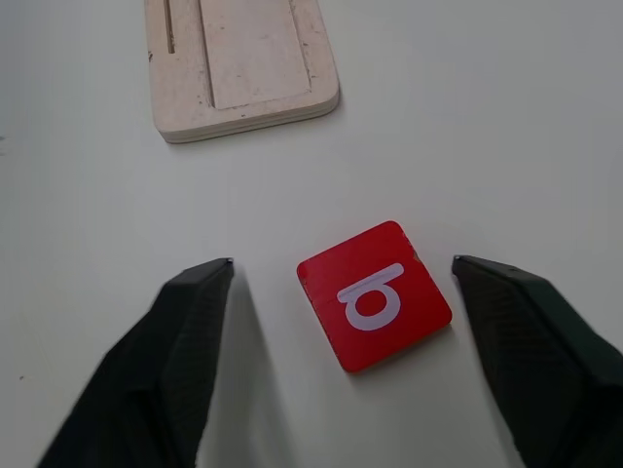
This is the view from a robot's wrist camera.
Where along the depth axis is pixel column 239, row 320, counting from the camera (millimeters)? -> roughly 103 mm
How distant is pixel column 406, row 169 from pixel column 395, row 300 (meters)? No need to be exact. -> roughly 0.04 m
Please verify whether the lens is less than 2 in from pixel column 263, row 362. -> nope
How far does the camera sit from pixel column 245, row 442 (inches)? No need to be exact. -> roughly 4 in
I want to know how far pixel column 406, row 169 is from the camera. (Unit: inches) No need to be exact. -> roughly 5 in
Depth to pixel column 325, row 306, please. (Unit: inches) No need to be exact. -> roughly 4 in
